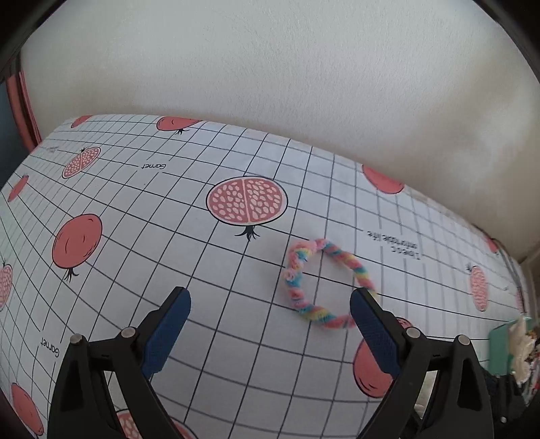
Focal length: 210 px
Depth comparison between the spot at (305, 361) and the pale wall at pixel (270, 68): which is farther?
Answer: pale wall at pixel (270, 68)
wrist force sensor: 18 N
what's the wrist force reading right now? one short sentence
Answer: The wrist force sensor reads 18 N.
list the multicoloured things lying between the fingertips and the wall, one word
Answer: Rope
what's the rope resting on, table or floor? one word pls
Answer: Table
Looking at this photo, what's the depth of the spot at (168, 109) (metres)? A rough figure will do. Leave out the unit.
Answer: 0.30
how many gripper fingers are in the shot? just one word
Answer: Two
